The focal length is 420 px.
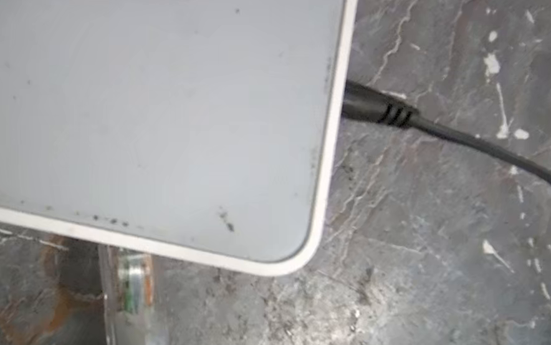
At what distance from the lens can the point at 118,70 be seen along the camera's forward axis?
0.079 meters

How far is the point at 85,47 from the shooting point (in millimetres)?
76

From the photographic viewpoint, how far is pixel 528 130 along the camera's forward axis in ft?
0.483

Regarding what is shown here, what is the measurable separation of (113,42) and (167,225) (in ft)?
0.117

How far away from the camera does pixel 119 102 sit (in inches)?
3.08

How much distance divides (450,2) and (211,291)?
0.333 feet

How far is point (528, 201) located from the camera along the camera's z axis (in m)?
0.145

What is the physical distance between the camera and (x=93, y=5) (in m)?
0.077

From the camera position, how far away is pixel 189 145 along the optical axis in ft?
0.274

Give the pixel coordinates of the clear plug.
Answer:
[134, 304]

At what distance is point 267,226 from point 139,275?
2.8 centimetres

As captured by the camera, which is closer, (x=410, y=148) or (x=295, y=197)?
(x=295, y=197)

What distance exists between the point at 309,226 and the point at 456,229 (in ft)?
0.188

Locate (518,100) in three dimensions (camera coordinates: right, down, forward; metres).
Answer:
(0.065, -0.019, 0.147)

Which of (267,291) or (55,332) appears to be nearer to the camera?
(55,332)

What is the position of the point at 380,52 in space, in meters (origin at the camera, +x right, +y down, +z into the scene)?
(0.026, -0.030, 0.128)

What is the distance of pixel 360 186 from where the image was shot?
12.2cm
